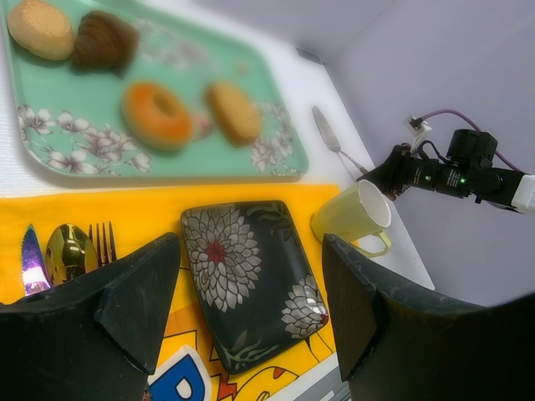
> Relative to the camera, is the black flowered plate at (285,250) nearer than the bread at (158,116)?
No.
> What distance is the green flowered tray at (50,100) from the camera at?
361 mm.
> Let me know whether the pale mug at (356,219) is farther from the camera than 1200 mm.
No.
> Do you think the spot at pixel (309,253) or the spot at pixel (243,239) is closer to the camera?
The spot at pixel (243,239).
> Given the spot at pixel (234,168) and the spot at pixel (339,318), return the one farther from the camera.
The spot at pixel (234,168).
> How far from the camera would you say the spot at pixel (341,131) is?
816 mm.
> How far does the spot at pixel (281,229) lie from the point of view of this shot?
487 mm.
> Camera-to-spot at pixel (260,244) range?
459 mm.
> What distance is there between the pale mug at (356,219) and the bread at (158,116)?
310 mm.
